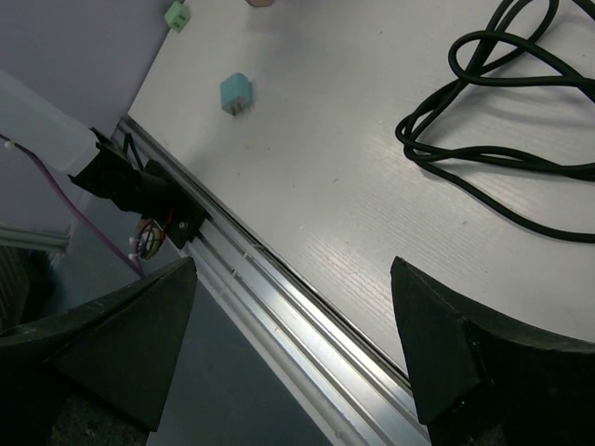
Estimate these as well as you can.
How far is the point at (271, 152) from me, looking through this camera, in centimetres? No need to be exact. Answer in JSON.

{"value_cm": 48}

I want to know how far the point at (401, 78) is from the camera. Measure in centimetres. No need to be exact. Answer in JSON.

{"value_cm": 39}

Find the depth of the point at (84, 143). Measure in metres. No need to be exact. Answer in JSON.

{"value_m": 0.44}

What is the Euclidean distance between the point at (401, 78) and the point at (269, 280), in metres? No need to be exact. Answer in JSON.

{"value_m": 0.27}

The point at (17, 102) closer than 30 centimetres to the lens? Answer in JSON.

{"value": false}

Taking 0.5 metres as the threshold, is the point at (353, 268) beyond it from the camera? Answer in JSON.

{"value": false}

